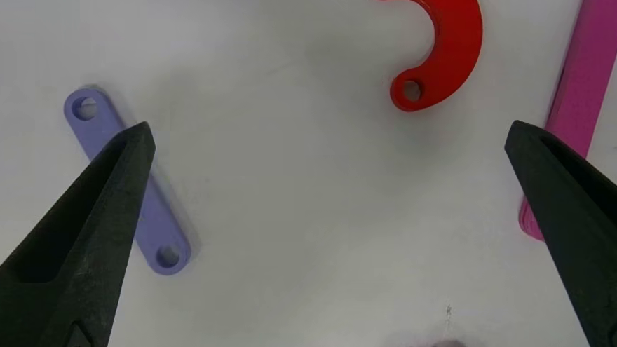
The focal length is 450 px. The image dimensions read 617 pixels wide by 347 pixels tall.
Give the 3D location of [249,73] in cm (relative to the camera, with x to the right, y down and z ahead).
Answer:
(-2.6, -4.4, 19.6)

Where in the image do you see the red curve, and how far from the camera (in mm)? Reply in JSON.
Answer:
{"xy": [460, 29], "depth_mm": 195}

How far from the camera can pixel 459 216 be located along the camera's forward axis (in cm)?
20.3

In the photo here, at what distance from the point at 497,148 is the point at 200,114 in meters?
0.132

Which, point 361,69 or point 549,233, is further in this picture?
point 361,69

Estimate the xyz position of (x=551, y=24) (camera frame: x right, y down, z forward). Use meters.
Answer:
(0.108, -0.066, 0.200)

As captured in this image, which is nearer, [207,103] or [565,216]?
[565,216]

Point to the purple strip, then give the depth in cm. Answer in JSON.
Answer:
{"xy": [160, 221], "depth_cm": 19.2}

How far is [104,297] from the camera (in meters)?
0.088

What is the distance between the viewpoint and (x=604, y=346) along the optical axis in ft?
0.282

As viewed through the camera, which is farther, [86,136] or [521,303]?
[521,303]

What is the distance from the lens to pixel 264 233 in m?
0.200

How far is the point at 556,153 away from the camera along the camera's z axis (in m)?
0.105

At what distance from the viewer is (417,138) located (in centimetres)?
20.0

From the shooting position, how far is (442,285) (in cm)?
20.5

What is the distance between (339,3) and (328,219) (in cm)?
9.5

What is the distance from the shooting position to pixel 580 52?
0.195m

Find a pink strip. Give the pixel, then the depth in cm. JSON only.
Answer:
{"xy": [585, 82], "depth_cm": 19.5}

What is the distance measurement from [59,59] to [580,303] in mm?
206

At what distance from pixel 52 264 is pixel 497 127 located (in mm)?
182
